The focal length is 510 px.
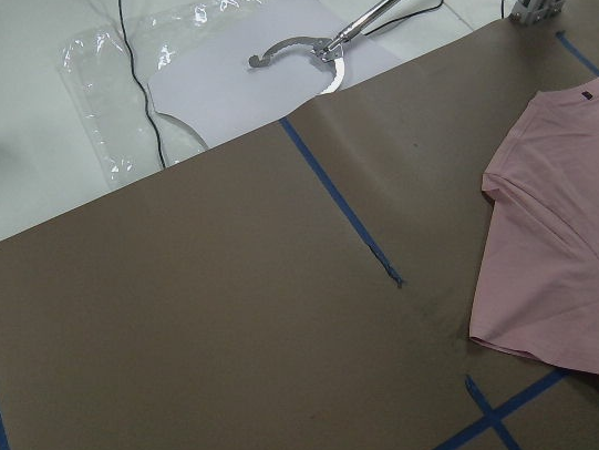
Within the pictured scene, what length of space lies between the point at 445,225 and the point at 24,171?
22.84 inches

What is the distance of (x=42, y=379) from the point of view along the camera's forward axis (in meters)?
0.485

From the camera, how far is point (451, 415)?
481mm

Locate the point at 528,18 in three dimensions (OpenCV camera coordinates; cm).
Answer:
(31.1, -28.0, 70.7)

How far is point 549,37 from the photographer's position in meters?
0.711

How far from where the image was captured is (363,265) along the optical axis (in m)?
0.548

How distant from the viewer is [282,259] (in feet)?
1.803

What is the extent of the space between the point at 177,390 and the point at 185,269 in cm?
12.3

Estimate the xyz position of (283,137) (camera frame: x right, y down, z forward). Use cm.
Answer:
(-1.9, -10.5, 62.3)

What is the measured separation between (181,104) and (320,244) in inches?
14.30

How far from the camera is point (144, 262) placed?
1.786 feet

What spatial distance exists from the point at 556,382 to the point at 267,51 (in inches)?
23.91

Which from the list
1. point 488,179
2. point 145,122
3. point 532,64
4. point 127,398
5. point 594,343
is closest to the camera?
point 127,398

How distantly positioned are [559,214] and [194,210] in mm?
406

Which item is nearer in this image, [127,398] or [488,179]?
[127,398]

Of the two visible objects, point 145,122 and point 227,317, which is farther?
point 145,122

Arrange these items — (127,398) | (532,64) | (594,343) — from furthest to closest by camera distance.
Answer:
(532,64), (594,343), (127,398)

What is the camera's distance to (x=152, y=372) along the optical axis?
0.492m

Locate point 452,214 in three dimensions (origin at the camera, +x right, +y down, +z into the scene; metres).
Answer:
(0.170, -0.012, 0.580)

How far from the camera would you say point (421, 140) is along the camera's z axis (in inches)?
24.68

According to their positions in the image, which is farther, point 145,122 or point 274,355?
point 145,122

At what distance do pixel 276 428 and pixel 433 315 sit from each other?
0.190m

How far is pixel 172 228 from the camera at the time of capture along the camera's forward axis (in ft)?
1.848
